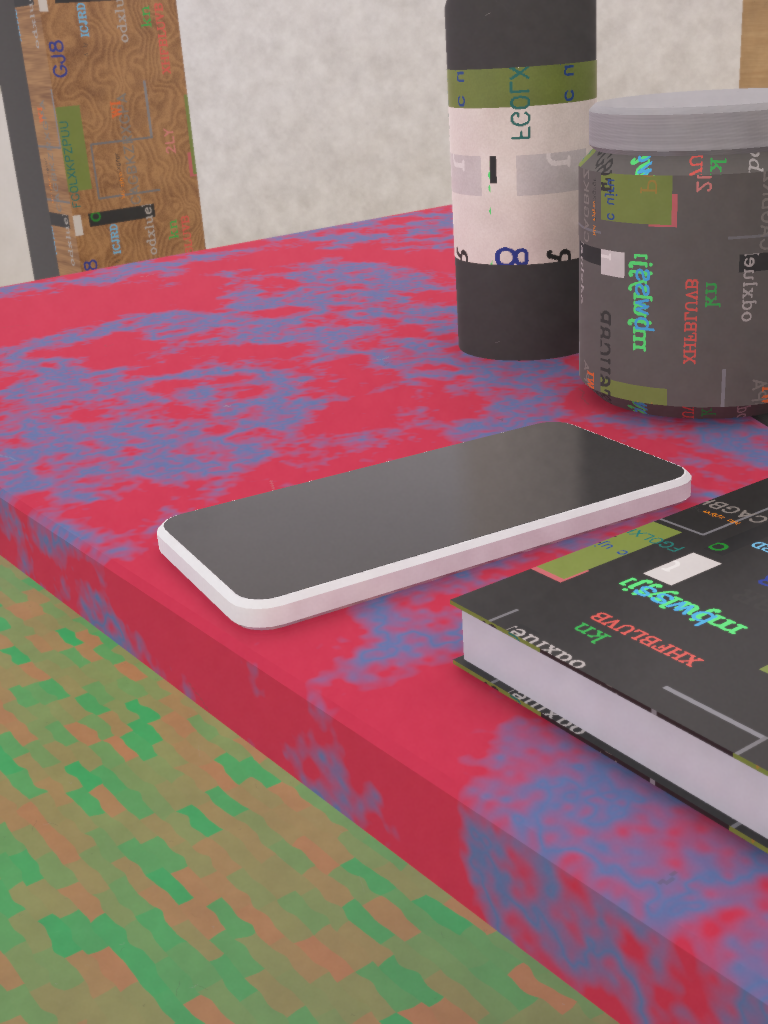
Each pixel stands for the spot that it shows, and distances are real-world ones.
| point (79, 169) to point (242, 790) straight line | 0.871 m |
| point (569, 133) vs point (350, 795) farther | point (569, 133) |
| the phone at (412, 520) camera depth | 0.325 m |
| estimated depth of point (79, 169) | 1.642 m |
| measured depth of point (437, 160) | 3.961 m |
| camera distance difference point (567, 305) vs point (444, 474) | 0.137 m |
